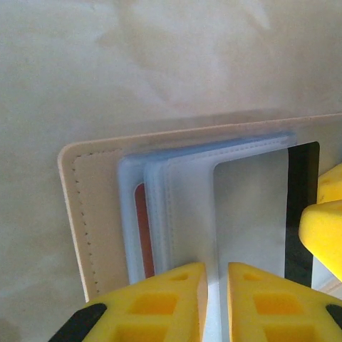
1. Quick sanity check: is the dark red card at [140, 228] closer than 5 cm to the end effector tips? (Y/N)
Y
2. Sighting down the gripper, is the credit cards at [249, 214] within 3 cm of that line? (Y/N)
Y
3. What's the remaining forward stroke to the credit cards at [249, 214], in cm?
2.5 cm
